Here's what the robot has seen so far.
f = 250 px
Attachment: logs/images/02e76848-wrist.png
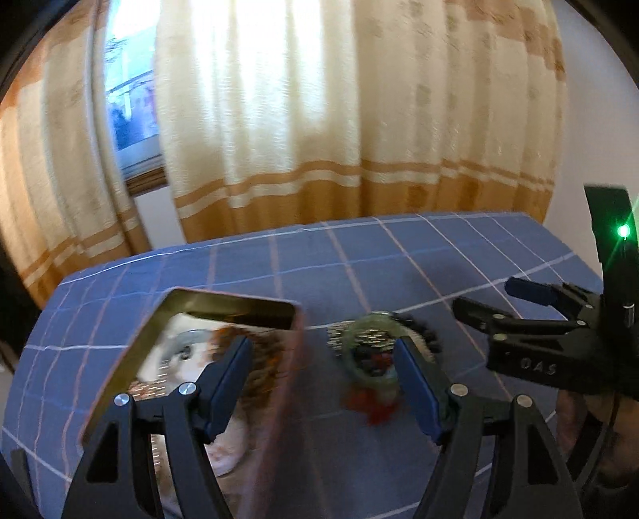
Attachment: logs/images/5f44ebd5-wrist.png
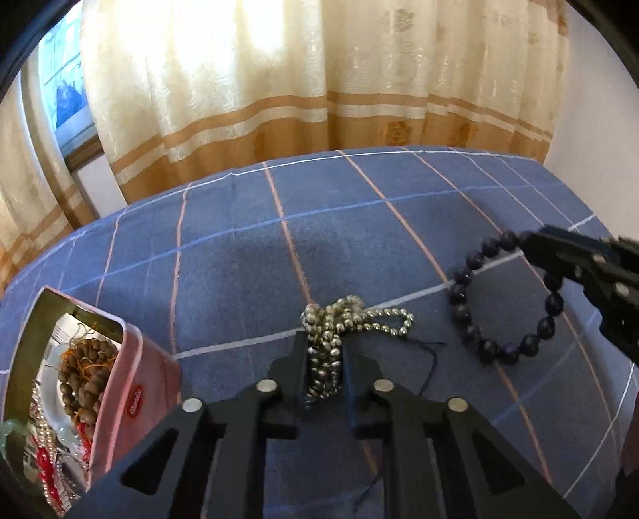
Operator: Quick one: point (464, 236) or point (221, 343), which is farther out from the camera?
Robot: Point (464, 236)
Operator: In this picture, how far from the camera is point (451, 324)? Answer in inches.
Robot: 5.1 inches
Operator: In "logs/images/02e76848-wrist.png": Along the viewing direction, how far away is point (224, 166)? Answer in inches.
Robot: 21.4 inches
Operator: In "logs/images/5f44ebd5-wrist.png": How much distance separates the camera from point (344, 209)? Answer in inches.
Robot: 7.8 inches
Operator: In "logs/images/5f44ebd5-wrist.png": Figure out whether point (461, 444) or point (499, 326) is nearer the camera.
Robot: Point (461, 444)
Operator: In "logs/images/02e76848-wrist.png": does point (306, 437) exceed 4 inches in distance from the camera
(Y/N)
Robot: Y
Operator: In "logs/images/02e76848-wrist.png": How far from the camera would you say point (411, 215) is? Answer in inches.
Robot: 16.5 inches
